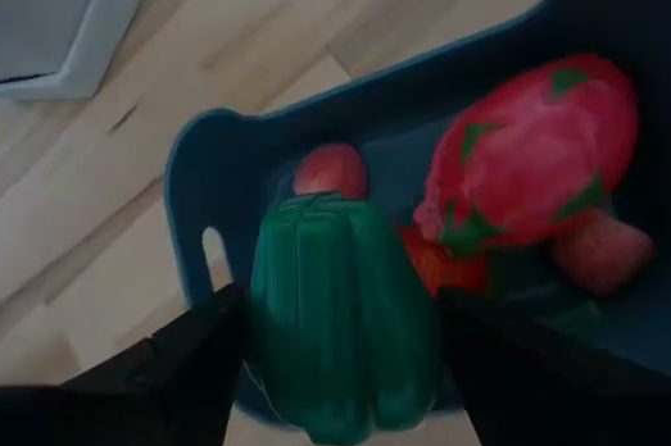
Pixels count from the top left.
What's the remaining forward stroke to the pink-red dragon fruit at pixel (533, 148)? roughly 1.8cm
For this frame, decide whether the end effector is aligned with the teal container at pixel (191, 167) to within 3cm. no
Say whether the green toy pepper at pixel (338, 276) is less than 1cm from the pincer tips. no
In this wrist-cam shot, should you move up or down to point straight at the pink-red dragon fruit at pixel (533, 148)? up
Is the target, the pink-red dragon fruit at pixel (533, 148), left or right of where the fingers are? right
Distance the end effector must still advance to draw even with the teal container at pixel (191, 167)? roughly 4.5cm
